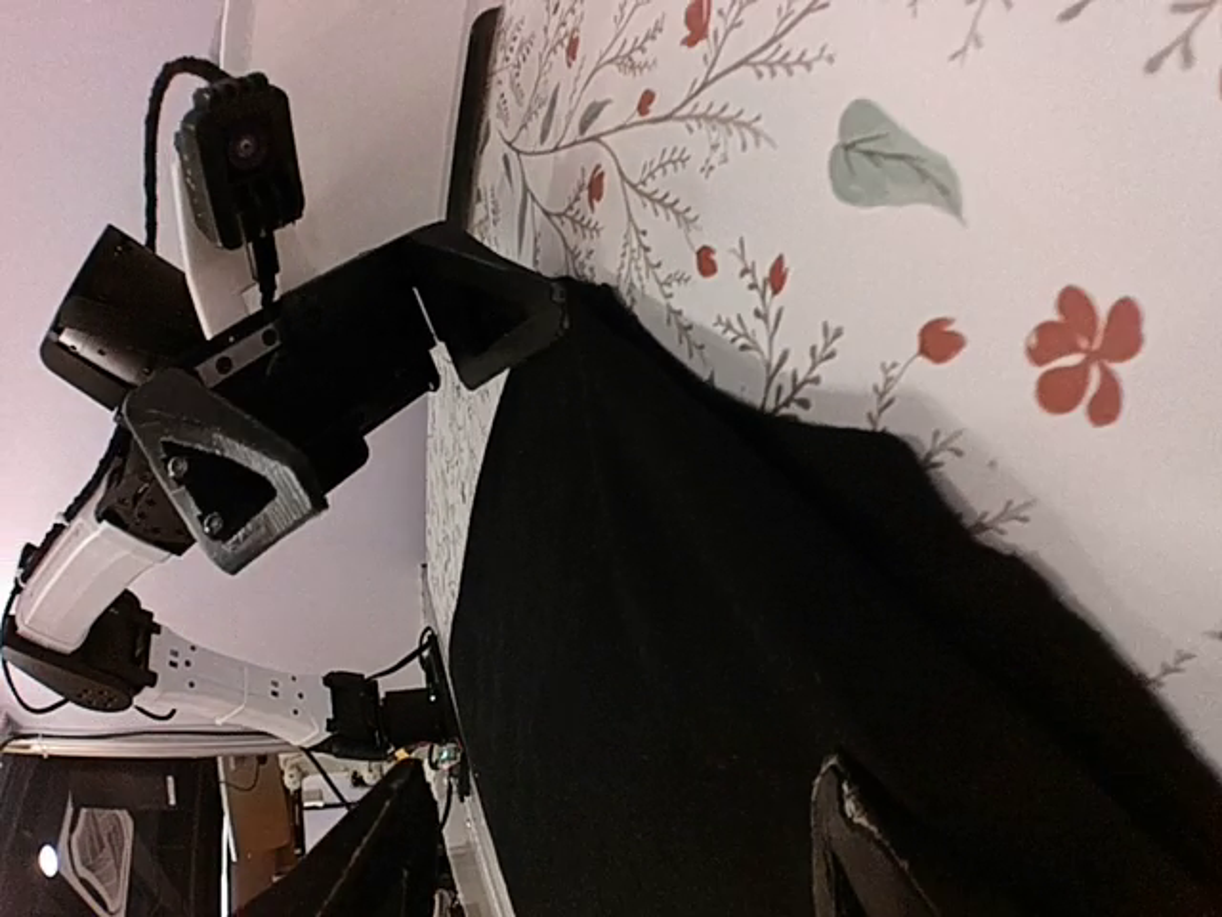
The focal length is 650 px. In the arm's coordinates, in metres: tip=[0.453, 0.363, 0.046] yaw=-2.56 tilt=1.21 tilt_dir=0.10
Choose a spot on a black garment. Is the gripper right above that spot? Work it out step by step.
Black garment: pixel (718, 597)
Going straight down, the gripper lands at: (800, 740)
Gap right in the image ≈ -0.025 m
Gap up in the image ≈ 0.024 m
Image right, in the arm's axes = (cos(yaw), sin(yaw)) = (cos(-2.56), sin(-2.56)) = (-0.836, -0.549)
Image up, in the arm's axes = (-sin(yaw), cos(yaw)) = (0.549, -0.836)
Move = gap right × image right + gap up × image up = -0.025 × (-0.836, -0.549) + 0.024 × (0.549, -0.836) = (0.034, -0.006) m
Target = tip + move = (0.453, 0.363) + (0.034, -0.006) = (0.487, 0.357) m
Length of the move = √(0.034² + (-0.006)²) = 0.035 m
Lined up (within 0.02 m)? 0.035 ≥ 0.02, so no
